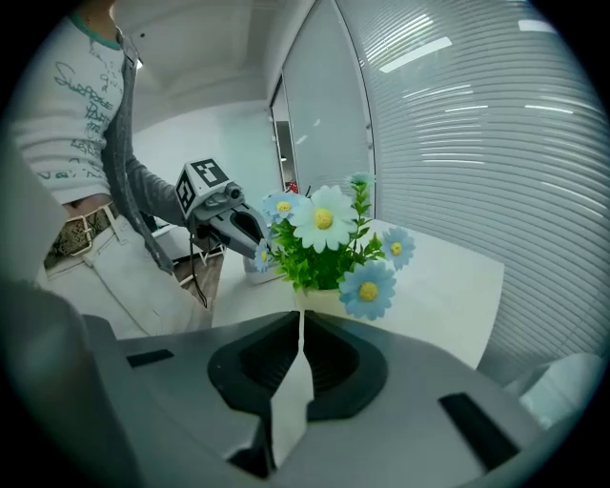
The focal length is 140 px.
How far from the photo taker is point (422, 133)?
0.360 meters

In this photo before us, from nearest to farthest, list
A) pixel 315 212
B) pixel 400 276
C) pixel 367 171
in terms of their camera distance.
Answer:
pixel 315 212
pixel 400 276
pixel 367 171

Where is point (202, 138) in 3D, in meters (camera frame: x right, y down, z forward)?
(-1.693, -1.681, 1.773)

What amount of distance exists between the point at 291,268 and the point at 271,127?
2793mm

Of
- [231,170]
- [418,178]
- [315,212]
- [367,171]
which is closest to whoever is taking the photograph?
[315,212]

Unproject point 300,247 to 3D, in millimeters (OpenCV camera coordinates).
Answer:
(-5, 6, 138)

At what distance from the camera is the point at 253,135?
2016 mm

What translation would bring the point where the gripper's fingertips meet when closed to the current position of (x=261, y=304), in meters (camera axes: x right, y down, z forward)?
(-0.070, 0.059, 0.129)

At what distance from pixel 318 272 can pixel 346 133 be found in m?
0.889

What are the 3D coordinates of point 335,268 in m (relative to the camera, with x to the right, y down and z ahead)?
(0.030, 0.028, 0.142)

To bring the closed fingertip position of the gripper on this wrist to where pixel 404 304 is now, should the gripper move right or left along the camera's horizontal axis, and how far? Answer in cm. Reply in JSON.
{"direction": "right", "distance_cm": 16.3}

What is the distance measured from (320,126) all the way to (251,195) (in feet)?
6.001

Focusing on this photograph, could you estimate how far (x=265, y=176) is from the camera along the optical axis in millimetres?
2332

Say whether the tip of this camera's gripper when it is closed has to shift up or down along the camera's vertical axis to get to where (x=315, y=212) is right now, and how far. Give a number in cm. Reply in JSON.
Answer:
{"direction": "up", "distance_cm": 7.0}

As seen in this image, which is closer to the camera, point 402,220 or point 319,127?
point 402,220

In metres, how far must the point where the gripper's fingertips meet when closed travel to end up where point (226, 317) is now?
0.182

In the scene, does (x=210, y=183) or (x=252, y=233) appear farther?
(x=252, y=233)

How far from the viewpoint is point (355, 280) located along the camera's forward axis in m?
0.086

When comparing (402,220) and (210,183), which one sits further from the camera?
(402,220)

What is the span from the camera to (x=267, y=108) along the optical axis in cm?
189.8

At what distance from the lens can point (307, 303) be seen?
0.157m

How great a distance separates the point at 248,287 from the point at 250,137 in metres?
2.631

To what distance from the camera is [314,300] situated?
149 mm

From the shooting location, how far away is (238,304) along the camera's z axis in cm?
23.9

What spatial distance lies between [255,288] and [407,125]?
74.3 centimetres

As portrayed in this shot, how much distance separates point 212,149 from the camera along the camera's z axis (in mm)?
1892

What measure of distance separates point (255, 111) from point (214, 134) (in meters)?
0.789
